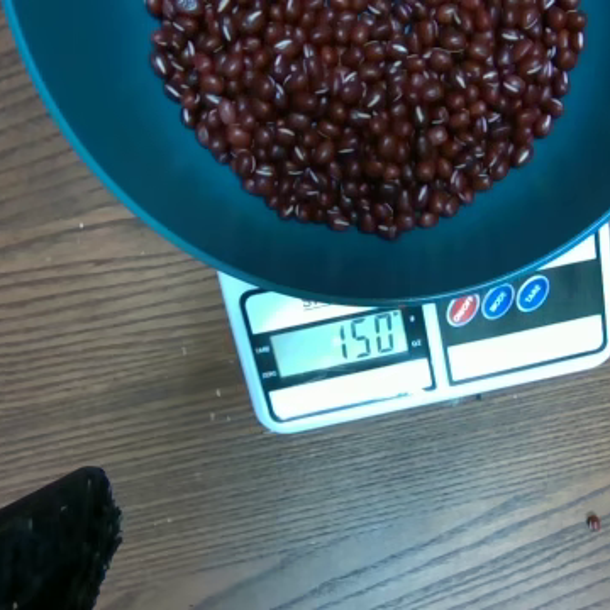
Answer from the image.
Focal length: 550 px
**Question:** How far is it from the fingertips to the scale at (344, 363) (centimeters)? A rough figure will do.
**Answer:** ~13cm

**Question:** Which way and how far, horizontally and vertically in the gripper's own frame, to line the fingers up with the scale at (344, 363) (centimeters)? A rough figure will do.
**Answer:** 2cm to the left and 5cm down

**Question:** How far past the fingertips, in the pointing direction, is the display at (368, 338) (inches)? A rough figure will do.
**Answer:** ~5in

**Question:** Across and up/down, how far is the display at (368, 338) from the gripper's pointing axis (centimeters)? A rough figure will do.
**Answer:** 1cm to the left and 4cm down

